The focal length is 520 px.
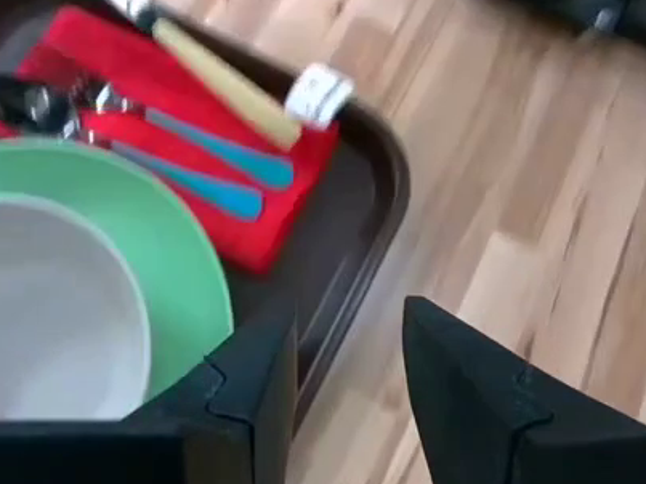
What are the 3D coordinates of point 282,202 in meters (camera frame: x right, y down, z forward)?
(-0.027, -0.027, 0.349)

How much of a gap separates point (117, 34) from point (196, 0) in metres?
0.076

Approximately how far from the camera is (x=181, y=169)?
351 mm

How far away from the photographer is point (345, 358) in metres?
0.340

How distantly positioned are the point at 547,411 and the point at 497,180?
0.347m

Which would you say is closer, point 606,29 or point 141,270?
point 141,270

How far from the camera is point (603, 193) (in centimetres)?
39.0

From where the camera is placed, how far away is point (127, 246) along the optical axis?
330mm

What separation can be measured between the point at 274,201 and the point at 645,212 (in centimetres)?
27.4

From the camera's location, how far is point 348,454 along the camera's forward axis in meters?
0.322

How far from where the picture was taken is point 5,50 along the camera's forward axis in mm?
378

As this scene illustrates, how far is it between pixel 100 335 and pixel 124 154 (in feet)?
0.398

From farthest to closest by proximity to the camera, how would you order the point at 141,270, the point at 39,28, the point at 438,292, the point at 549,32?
1. the point at 549,32
2. the point at 39,28
3. the point at 438,292
4. the point at 141,270

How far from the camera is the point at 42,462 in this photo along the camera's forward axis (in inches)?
1.34

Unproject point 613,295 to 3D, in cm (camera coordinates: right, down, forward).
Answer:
(20.3, 3.7, 36.7)

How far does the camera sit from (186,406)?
0.205 feet

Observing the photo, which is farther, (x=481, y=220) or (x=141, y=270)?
(x=481, y=220)

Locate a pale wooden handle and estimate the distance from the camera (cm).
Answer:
(223,82), 36.4 cm
